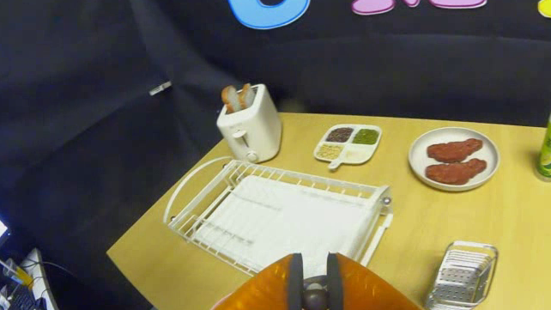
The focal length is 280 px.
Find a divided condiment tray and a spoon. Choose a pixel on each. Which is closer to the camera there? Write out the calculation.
Divided condiment tray: at (348, 144), depth: about 71.2 cm
Spoon: at (314, 298), depth: about 10.4 cm
Compare the depths: 10.4 < 71.2
Answer: spoon
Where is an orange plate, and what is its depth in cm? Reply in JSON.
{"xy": [258, 303], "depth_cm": 9.1}
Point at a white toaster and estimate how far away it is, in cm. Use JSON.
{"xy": [248, 126], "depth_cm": 68.9}
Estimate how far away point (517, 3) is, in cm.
48.6
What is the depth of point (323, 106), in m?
0.933
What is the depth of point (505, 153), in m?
0.541
